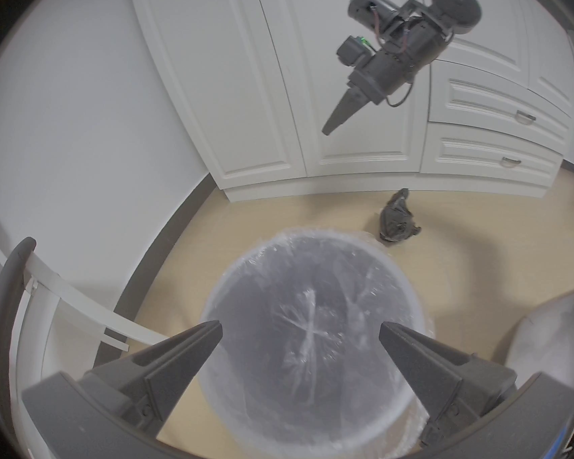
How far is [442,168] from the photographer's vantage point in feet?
1.456

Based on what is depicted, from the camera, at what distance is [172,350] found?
0.055 meters

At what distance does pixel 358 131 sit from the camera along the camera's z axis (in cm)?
46.1

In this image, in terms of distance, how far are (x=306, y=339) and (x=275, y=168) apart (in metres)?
0.558

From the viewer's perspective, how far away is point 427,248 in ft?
1.285

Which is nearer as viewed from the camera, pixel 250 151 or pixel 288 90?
pixel 288 90

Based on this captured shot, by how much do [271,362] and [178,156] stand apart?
94.3 centimetres

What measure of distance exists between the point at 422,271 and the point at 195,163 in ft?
3.604

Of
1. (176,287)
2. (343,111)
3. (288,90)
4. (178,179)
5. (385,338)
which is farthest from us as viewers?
(178,179)

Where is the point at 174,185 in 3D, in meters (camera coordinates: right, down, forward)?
(-0.542, -0.216, 0.749)

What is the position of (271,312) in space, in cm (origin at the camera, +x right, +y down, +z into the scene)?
(-2.5, 12.2, 24.1)

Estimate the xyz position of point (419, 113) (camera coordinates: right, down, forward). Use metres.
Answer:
(0.369, -0.339, 0.359)

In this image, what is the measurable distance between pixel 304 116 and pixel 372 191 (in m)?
0.362

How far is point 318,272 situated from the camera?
0.241m

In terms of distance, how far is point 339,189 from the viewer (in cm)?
64.2

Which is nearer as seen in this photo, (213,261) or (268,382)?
(268,382)

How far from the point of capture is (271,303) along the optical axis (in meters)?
0.242

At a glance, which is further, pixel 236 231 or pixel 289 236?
pixel 236 231

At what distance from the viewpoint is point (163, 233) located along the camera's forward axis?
689 millimetres

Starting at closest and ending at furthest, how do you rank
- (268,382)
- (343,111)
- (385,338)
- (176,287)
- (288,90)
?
(385,338)
(268,382)
(343,111)
(288,90)
(176,287)

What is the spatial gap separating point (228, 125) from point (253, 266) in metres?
0.530

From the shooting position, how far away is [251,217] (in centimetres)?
70.1

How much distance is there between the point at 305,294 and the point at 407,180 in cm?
56.4
